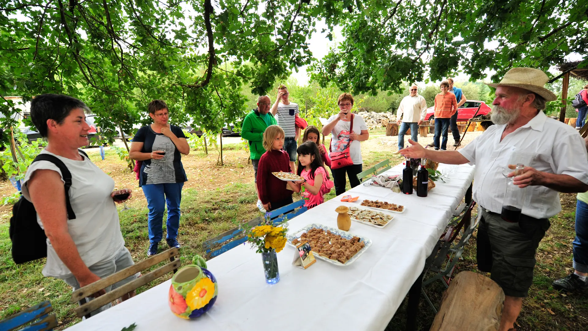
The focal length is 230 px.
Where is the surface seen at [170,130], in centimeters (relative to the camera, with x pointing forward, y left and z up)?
(295, 158, 44)

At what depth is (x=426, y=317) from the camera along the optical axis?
7.00 ft

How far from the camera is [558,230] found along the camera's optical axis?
11.3 feet

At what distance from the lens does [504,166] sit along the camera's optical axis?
1.74 metres

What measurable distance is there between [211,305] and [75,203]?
3.59ft

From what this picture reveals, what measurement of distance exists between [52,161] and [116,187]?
609 centimetres

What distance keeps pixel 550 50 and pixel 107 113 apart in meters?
5.93

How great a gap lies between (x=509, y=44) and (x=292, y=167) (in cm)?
342

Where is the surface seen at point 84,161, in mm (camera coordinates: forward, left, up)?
(1577, 1435, 26)

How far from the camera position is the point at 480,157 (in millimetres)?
2000

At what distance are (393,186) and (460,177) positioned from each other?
3.67 feet

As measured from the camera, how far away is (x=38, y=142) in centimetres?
530

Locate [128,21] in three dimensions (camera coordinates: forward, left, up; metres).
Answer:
(4.58, 3.29, 2.86)

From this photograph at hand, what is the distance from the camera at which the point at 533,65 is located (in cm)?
277

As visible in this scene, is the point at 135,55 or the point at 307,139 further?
the point at 135,55

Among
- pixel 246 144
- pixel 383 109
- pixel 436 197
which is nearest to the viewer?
pixel 436 197

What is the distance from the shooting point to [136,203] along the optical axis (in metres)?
5.28

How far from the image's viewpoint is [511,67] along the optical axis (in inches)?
110

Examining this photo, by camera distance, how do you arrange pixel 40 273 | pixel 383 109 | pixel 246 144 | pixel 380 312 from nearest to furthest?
pixel 380 312
pixel 40 273
pixel 246 144
pixel 383 109

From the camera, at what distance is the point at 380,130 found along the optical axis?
54.9 feet

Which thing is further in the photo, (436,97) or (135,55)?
(436,97)

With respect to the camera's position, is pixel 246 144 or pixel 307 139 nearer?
pixel 307 139

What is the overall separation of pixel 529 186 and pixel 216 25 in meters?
3.47
